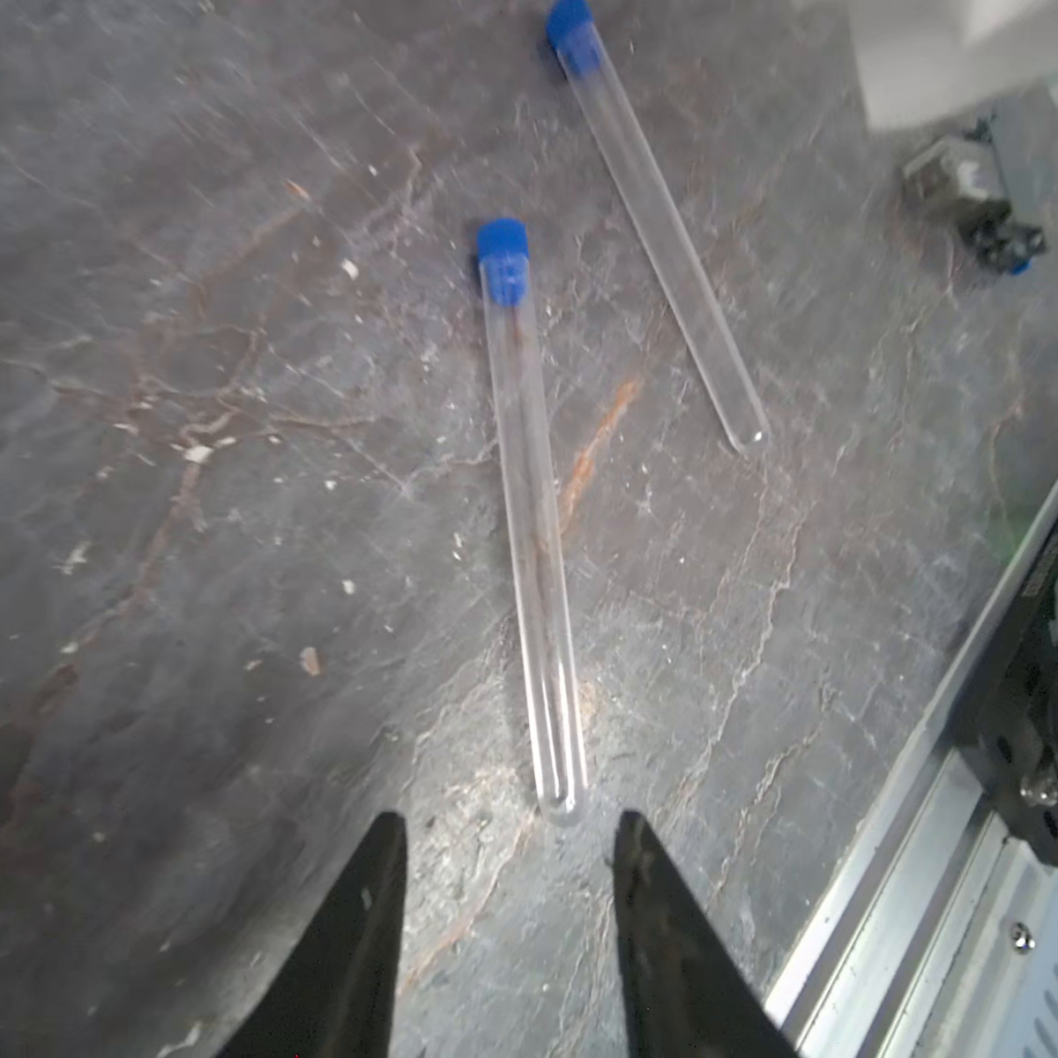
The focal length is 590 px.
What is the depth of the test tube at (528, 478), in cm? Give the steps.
Physical size ≈ 16.1 cm
Edge pixels: (501, 220), (565, 823)
Apparent size = √((565 - 501)² + (823 - 220)²) = 606 px
Depth = focal length × physical size / apparent size = 590 × 16.1 / 606 = 15.7 cm
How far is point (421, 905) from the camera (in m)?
0.144
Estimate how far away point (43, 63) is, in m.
0.144
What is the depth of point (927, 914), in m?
0.207
